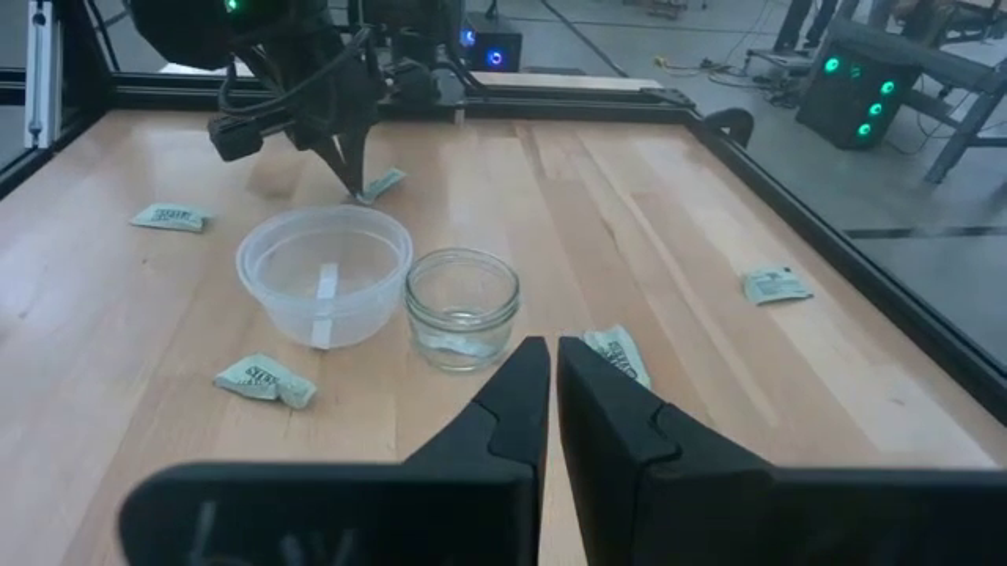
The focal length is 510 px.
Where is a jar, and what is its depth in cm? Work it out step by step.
Position in the image: (463, 288)
Edge pixels: (462, 249), (462, 370)
Size in the image = 370 - 249 = 121 px
Real size ≈ 7.9 cm
Distance from the camera = focal length * real size / size in the image = 510 * 7.9 / 121 = 33.3 cm
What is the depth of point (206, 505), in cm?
3.6
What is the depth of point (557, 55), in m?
3.352
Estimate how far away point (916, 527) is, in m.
0.035
